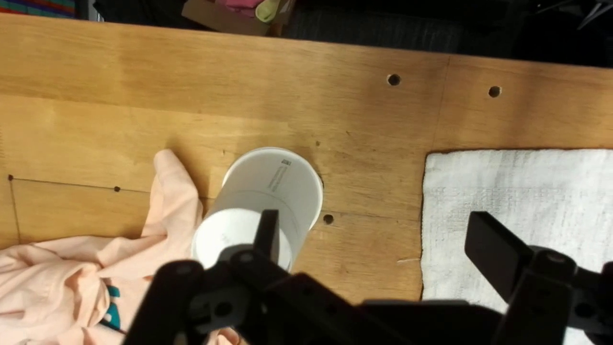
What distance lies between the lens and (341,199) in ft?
1.038

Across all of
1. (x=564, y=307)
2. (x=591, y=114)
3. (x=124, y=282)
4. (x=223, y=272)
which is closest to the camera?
(x=564, y=307)

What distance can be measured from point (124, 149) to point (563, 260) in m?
0.327

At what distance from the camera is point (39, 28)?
0.297 meters

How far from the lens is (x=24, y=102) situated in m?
0.314

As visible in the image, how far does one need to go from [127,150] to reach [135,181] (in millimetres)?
29

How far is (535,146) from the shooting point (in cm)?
29.5

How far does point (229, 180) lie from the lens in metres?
0.264

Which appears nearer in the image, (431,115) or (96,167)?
(431,115)

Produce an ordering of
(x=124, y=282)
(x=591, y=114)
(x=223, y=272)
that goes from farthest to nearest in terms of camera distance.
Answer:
(x=124, y=282), (x=591, y=114), (x=223, y=272)

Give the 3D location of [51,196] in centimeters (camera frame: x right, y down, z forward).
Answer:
(-24.5, 2.0, 33.6)

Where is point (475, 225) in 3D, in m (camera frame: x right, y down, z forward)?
(0.072, 0.022, 0.151)

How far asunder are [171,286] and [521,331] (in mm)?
88

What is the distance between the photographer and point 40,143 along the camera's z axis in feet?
1.059

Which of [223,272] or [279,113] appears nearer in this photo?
[223,272]

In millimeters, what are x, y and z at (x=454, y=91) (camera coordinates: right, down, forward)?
(119, -68, 287)

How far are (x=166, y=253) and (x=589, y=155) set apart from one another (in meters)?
0.368

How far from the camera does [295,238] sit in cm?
21.3

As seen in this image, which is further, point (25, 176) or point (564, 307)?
point (25, 176)

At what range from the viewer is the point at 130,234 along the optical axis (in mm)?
340

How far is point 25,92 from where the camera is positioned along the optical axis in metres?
0.312

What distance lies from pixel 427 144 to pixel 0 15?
0.377 metres

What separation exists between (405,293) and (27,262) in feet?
1.182
